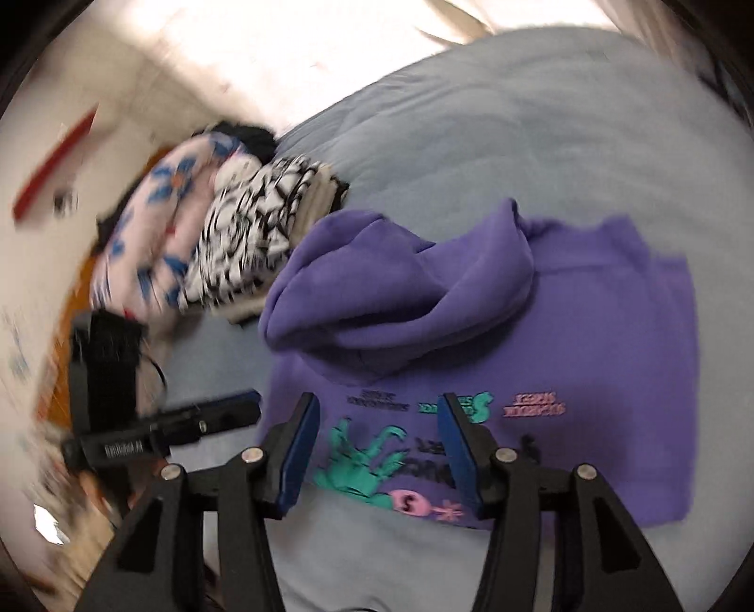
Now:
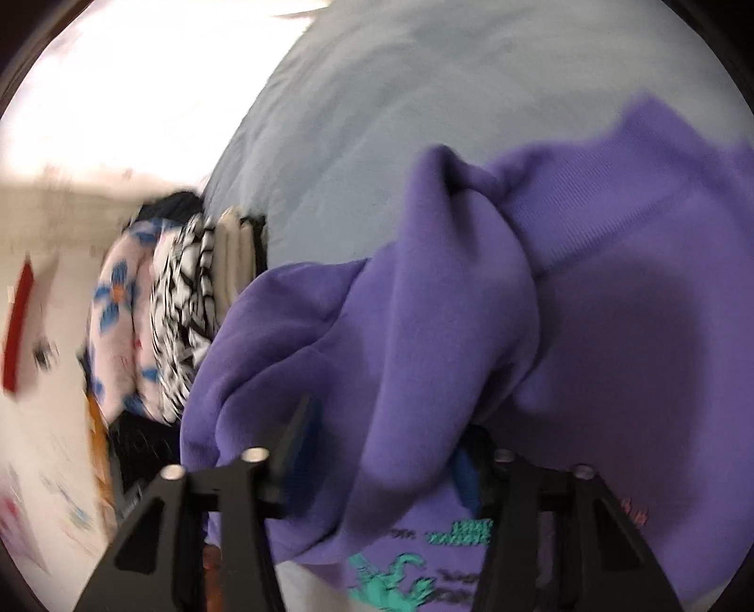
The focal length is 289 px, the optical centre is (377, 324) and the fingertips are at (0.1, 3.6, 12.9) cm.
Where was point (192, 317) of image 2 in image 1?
[280, 221]
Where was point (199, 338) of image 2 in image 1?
[280, 237]
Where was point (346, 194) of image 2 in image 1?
[429, 198]
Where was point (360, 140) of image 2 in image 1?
[452, 169]
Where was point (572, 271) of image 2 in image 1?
[548, 277]
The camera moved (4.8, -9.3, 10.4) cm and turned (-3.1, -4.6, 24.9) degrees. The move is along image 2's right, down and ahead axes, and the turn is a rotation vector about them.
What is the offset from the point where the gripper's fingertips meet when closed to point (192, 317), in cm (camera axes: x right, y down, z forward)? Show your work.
In image 1: (280, 221)
Lens distortion: too large to triangulate
Depth ≈ 28.1 cm
Right of the camera ≈ -21.1 cm
Down from the camera ≈ -0.8 cm
Offset = (right, down, depth) − fingertips = (-21.1, -0.8, 28.1) − (0.1, 3.6, 12.9) = (-21.2, -4.4, 15.2) cm
Between the fingers? no
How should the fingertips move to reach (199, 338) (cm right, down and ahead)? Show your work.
In image 1: (280, 237)
Lens distortion: too large to triangulate
Depth ≈ 27.1 cm
Right of the camera ≈ -19.5 cm
Down from the camera ≈ 1.6 cm
Offset = (right, down, depth) − fingertips = (-19.5, 1.6, 27.1) − (0.1, 3.6, 12.9) = (-19.6, -2.0, 14.2) cm
Between the fingers? no
